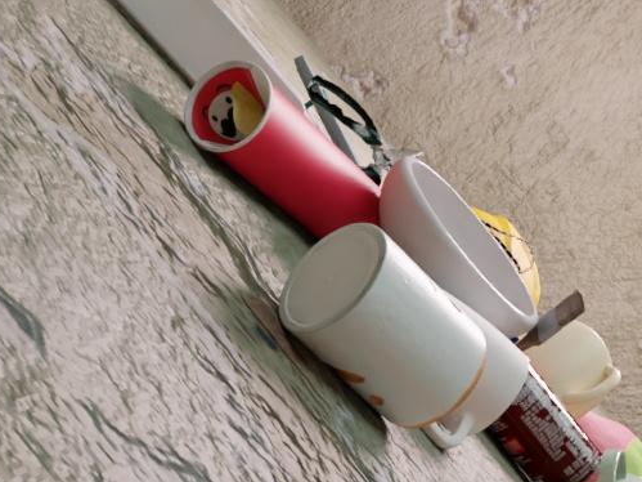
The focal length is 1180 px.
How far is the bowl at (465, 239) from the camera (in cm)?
97.9
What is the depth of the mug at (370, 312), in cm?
71.4
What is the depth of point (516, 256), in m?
1.40
